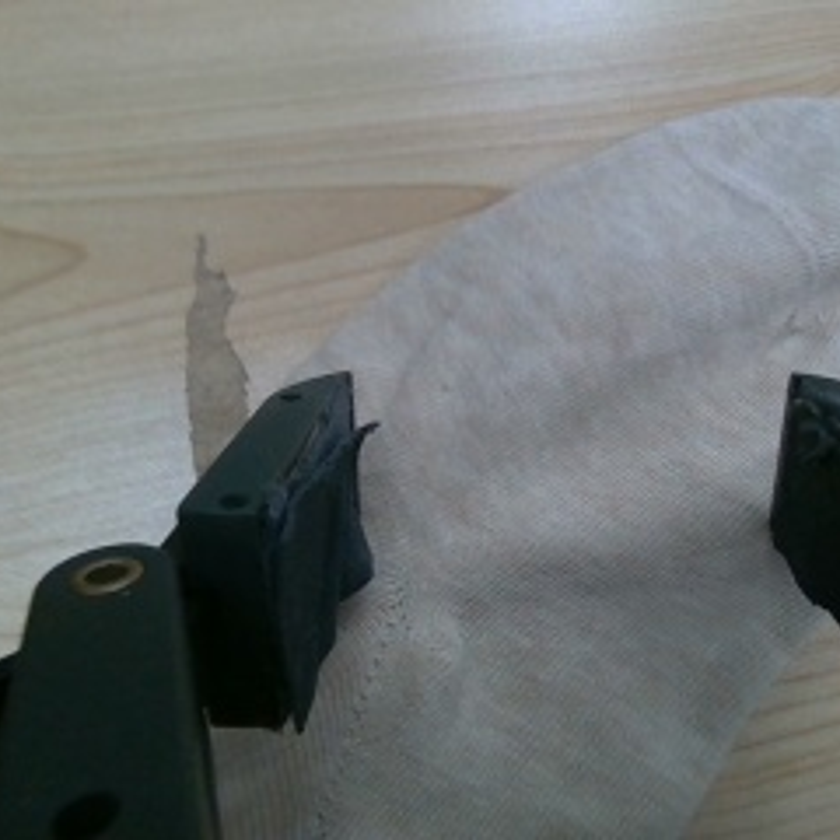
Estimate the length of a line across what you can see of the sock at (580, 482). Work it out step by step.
Real size ≈ 8.8 cm
Endpoints: (339, 329), (808, 628)
Size in pixels = √((808 - 339)² + (628 - 329)²) = 556 px
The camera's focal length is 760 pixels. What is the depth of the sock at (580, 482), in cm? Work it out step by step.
Distance = focal length × real size / size in pixels = 760 × 8.8 / 556 = 12.0 cm
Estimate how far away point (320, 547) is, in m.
0.079
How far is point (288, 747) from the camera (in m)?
0.087
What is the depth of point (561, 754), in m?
0.107
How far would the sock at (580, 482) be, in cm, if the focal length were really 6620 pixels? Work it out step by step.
Distance = focal length × real size / size in pixels = 6620 × 8.8 / 556 = 104.8 cm
